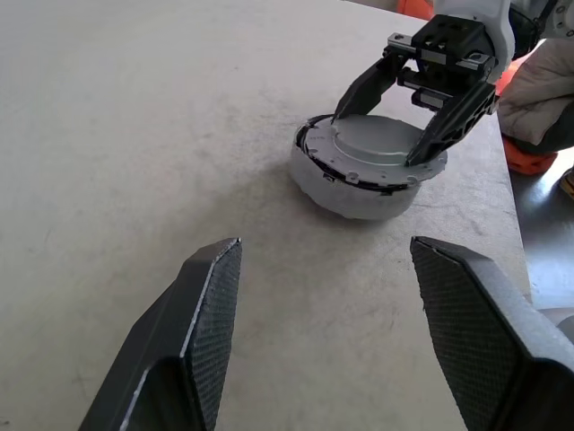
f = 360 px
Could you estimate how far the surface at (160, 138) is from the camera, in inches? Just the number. 11.1
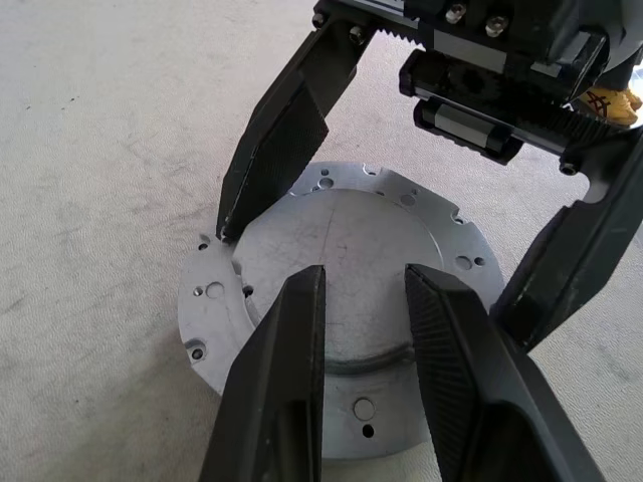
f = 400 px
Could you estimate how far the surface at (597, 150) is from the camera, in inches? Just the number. 3.8
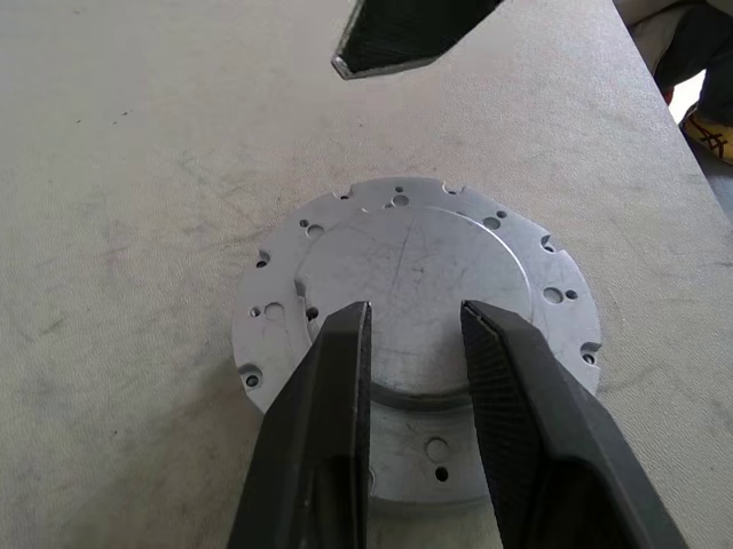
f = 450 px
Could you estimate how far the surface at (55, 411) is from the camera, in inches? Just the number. 5.0
